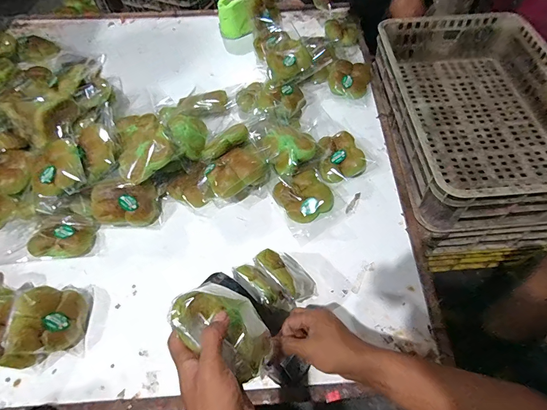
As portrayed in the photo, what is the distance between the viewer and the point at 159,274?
2.235 feet

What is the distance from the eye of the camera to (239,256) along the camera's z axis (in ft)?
2.23

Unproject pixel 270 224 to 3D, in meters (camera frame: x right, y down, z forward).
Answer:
(-0.004, 0.041, 0.708)

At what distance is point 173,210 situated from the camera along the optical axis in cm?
73.6

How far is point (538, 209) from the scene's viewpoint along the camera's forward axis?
0.62 meters

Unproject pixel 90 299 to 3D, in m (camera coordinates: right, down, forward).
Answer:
(-0.339, 0.177, 0.661)

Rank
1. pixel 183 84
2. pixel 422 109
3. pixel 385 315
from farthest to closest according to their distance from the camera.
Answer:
pixel 183 84 > pixel 422 109 > pixel 385 315

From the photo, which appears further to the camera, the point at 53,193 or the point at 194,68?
the point at 194,68

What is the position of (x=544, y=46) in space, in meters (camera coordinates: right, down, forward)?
(0.692, -0.405, 0.779)

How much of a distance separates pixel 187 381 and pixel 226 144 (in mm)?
507

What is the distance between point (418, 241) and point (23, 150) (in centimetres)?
86.3

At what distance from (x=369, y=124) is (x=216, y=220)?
1.464 feet

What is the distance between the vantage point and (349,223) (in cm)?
68.7

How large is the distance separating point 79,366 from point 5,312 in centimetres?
14.5

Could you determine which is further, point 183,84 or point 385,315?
point 183,84

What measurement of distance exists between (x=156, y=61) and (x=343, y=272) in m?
0.89

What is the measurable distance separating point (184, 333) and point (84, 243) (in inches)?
18.88

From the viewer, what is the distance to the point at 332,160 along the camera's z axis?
74.1 cm

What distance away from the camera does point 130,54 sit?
1.09 m

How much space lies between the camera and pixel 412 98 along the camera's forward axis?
2.939 feet

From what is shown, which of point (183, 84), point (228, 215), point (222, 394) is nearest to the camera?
point (222, 394)

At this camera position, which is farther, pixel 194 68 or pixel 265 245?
pixel 194 68

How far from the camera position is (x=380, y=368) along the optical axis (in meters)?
0.41
